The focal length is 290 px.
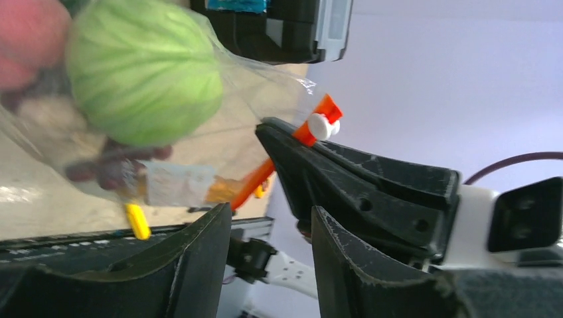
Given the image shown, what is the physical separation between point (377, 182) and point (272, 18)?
274mm

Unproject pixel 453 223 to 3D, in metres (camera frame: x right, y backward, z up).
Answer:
(0.101, -0.169, -0.038)

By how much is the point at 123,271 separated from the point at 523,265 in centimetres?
18.2

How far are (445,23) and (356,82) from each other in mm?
302

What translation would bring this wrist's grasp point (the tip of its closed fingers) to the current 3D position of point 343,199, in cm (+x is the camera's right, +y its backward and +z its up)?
(4.2, -2.3, 0.1)

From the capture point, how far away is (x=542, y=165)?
710 millimetres

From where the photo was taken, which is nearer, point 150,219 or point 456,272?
point 456,272

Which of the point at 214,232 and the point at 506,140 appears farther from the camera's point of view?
the point at 506,140

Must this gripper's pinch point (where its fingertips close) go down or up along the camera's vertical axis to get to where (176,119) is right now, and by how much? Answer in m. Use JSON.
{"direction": "up", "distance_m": 0.049}

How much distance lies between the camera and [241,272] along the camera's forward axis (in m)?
0.59

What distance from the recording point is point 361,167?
0.18m

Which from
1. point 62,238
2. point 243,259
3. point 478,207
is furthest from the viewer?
point 243,259

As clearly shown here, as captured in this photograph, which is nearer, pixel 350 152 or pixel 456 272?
pixel 456 272

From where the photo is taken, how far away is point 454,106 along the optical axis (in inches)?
31.50

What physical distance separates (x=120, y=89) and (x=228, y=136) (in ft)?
0.24

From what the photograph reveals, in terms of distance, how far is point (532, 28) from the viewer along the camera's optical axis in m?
0.76

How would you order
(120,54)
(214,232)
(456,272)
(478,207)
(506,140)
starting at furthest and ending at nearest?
(506,140) > (478,207) > (120,54) > (214,232) > (456,272)

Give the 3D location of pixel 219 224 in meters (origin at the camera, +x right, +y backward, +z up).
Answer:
(-0.027, -0.116, -0.026)

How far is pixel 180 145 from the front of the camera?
186 mm

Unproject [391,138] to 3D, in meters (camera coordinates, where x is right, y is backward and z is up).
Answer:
(0.315, -0.849, 0.066)

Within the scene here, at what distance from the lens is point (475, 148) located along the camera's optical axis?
76.7 centimetres

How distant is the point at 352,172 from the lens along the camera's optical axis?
0.587ft

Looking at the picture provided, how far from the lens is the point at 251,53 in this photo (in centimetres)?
39.3

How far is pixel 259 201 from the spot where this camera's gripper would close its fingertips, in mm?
698

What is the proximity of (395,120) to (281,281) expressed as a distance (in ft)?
1.86

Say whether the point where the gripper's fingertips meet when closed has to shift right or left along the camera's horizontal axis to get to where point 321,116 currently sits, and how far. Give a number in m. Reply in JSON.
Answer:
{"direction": "right", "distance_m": 0.026}

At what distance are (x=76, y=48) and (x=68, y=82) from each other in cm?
2.1
